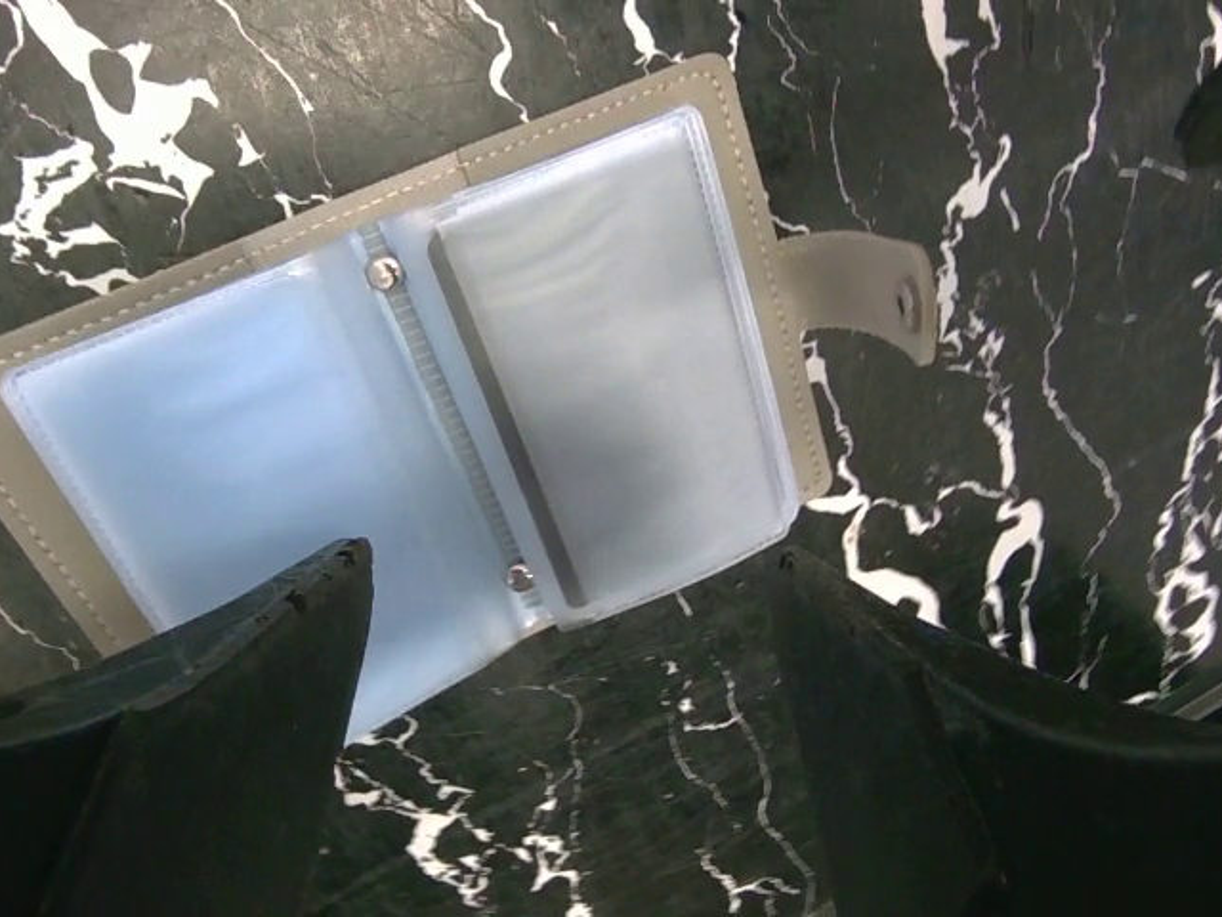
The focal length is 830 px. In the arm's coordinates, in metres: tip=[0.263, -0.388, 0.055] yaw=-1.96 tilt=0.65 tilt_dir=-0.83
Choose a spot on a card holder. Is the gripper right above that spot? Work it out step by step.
Card holder: pixel (472, 377)
Spot straight below the gripper: (530, 518)
Error right in the image ≈ -0.012 m
Error up in the image ≈ 0.031 m
Image right, in the arm's axes = (cos(yaw), sin(yaw)) = (cos(-1.96), sin(-1.96)) = (-0.379, -0.925)
Image up, in the arm's axes = (-sin(yaw), cos(yaw)) = (0.925, -0.379)
Move = error right · image right + error up · image up = -0.012 · (-0.379, -0.925) + 0.031 · (0.925, -0.379) = (0.033, -0.001) m
Goal = tip + move = (0.263, -0.388) + (0.033, -0.001) = (0.296, -0.389) m
Length of the move = √(0.033² + (-0.001)²) = 0.033 m
Lined up (within 0.02 m)? 0.033 ≥ 0.02, so no
